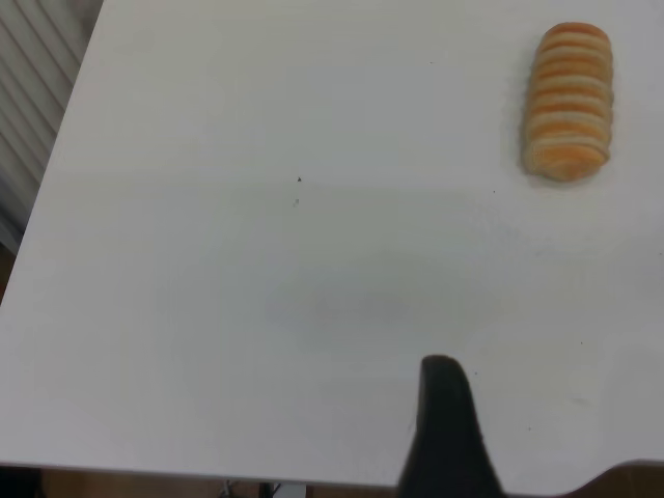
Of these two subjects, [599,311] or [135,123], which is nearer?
[599,311]

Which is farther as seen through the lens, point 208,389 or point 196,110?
point 196,110

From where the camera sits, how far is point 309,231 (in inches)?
19.22

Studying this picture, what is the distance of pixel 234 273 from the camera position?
476 mm

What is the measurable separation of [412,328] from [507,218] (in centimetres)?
11.6

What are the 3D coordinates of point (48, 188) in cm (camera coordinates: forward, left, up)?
(52.3, 23.7, 5.6)

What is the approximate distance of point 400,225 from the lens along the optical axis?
48.5 cm

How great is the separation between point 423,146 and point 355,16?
0.524 ft

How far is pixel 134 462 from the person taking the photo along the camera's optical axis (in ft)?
1.37

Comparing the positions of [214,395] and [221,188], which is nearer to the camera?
[214,395]

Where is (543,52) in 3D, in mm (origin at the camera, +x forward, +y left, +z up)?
(523, -166, 167)

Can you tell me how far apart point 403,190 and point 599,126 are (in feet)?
0.49

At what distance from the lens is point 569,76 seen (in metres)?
0.49

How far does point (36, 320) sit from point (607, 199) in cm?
43.3

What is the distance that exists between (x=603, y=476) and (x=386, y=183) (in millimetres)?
255

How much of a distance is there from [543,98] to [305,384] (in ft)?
0.93

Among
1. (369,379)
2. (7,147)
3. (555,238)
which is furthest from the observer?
(7,147)

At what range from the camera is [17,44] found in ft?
2.22

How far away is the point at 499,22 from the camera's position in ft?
1.88

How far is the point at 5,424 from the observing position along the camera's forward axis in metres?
0.44

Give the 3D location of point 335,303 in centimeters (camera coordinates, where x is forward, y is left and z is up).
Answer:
(45.9, 0.2, -3.4)

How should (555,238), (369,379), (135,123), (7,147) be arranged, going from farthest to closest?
(7,147)
(135,123)
(555,238)
(369,379)

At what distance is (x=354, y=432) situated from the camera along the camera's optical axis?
1.370 feet
